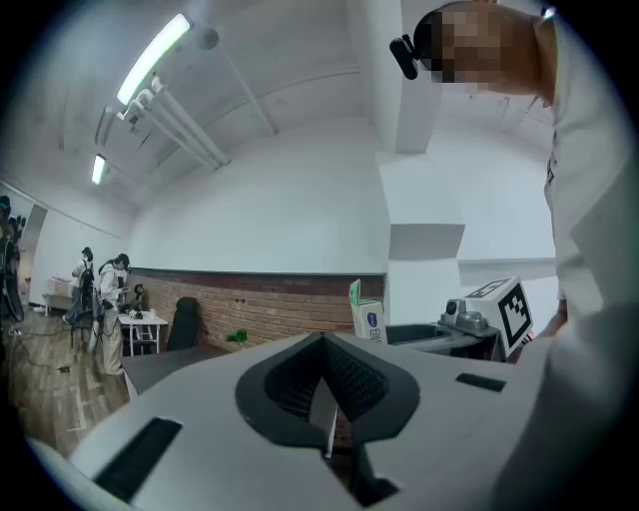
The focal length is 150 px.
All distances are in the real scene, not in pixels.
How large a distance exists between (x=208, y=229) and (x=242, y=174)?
70.0cm

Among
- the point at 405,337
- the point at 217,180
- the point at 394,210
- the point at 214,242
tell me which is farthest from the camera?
the point at 217,180

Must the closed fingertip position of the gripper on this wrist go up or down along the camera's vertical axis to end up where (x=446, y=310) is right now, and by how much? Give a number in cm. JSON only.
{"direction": "down", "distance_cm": 2.6}

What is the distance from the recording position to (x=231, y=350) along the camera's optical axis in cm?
107.8

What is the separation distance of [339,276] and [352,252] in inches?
8.58

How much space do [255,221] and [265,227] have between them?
5.25 inches

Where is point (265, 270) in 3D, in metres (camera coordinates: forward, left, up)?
(1.037, 0.376, -0.117)

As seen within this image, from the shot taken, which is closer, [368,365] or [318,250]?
[368,365]

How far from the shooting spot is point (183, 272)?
4.953ft

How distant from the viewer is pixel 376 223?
0.927 meters

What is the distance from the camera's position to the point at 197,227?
1.420 m

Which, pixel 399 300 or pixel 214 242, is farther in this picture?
pixel 214 242

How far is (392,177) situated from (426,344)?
0.893 m

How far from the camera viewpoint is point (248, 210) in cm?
125.0

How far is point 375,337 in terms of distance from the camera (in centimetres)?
12.9

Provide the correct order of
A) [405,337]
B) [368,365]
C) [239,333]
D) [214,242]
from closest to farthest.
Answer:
[368,365] < [405,337] < [239,333] < [214,242]

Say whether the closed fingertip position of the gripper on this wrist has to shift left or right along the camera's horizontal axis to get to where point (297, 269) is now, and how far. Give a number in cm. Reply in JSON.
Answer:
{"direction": "left", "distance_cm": 14.5}

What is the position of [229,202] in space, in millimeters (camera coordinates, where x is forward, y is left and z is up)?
(1365, 905, 536)

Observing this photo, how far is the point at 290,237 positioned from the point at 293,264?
20.7 cm

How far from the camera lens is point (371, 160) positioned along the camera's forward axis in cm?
107.6

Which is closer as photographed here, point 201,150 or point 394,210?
point 394,210

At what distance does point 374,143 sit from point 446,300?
1346mm

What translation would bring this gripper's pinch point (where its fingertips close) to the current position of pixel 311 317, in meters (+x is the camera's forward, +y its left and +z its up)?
(0.898, 0.057, -0.391)

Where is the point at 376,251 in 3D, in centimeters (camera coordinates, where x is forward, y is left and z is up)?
(88.4, -35.9, 2.2)

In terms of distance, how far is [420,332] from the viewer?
0.174 metres

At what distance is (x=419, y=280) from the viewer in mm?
718

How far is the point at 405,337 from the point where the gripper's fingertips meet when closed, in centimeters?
14.8
